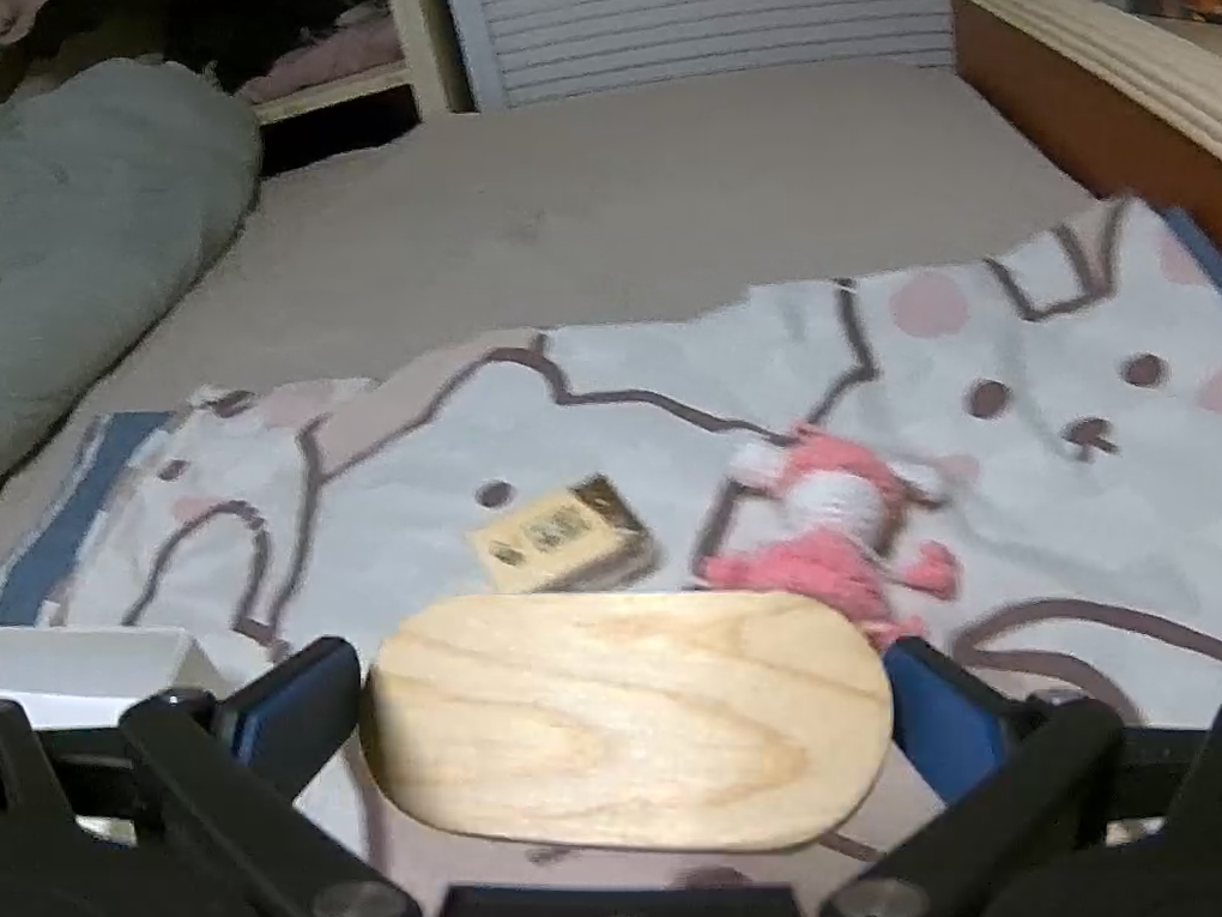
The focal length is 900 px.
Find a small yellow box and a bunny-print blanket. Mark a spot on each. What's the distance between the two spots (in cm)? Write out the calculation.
Small yellow box: pixel (562, 550), depth ~ 39.4 cm
Bunny-print blanket: pixel (1149, 460), depth ~ 36.0 cm
Difference across the image ~ 27.1 cm
Depth difference = 39.4 - 36.0 = 3.4 cm
Straight-line distance = sqrt(difference across the image**2 + depth difference**2) = sqrt(27.1**2 + 3.4**2) = 27.3 cm
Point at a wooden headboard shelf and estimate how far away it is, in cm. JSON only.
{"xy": [1173, 77], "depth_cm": 42.7}
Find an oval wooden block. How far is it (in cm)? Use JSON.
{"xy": [628, 736], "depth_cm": 11.7}
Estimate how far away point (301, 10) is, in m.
1.155
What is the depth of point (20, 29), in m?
0.963
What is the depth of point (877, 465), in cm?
36.8
